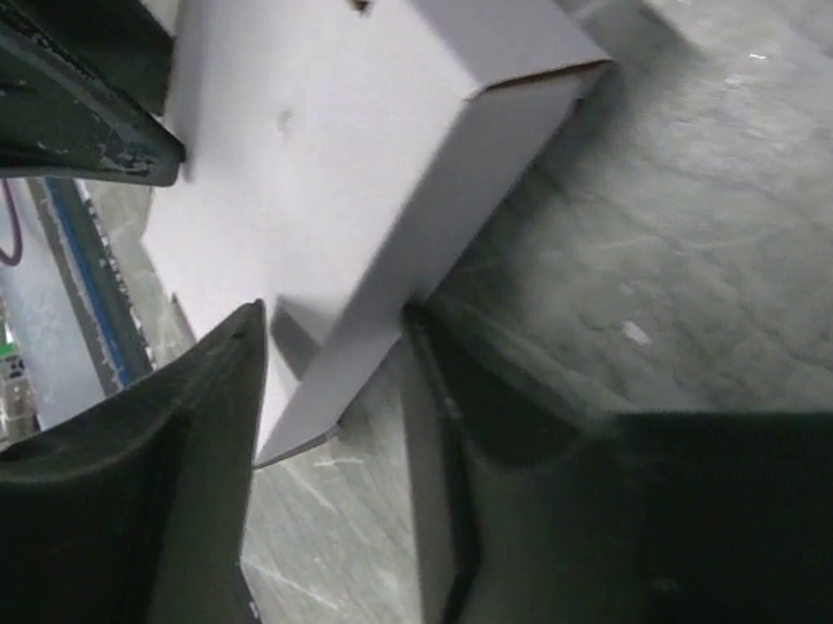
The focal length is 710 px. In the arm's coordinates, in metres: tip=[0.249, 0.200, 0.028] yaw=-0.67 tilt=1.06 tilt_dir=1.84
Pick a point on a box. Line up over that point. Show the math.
Box: pixel (384, 68)
Where the gripper would land: (334, 319)
Error right in the picture ≈ 0.030 m
Error up in the picture ≈ 0.056 m
Picture right, in the arm's axes = (cos(yaw), sin(yaw)) = (cos(-0.67), sin(-0.67)) = (0.784, -0.621)
Picture up, in the arm's axes = (-sin(yaw), cos(yaw)) = (0.621, 0.784)
Move = error right · picture right + error up · picture up = 0.030 · (0.784, -0.621) + 0.056 · (0.621, 0.784) = (0.058, 0.025) m
New position = tip + move = (0.249, 0.200) + (0.058, 0.025) = (0.307, 0.225) m
Length of the move = √(0.058² + 0.025²) = 0.063 m
Already lined up (within 0.02 m)? 0.063 ≥ 0.02, so no
